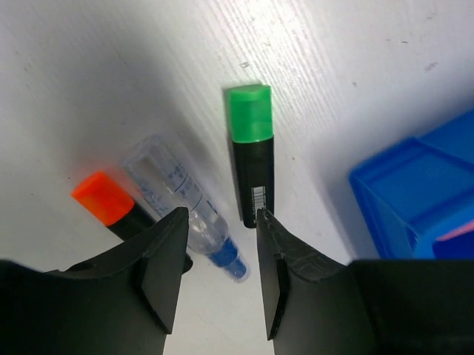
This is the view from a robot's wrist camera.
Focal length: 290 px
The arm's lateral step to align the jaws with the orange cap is 3.2 in to the left.
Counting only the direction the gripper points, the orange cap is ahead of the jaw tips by 1.2 in.
